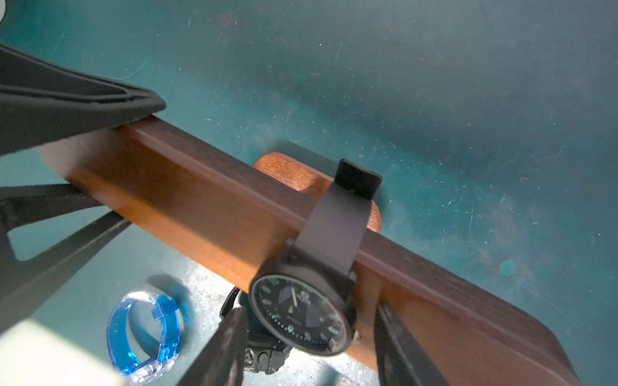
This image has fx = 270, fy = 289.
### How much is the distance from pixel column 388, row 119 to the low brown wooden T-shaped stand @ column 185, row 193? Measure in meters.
0.201 m

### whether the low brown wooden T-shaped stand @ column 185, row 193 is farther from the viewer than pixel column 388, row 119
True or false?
false

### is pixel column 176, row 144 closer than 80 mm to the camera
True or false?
false

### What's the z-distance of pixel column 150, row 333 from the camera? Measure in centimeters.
29.2 cm

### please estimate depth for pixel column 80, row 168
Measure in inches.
5.1 in

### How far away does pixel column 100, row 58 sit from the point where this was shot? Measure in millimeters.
295 mm

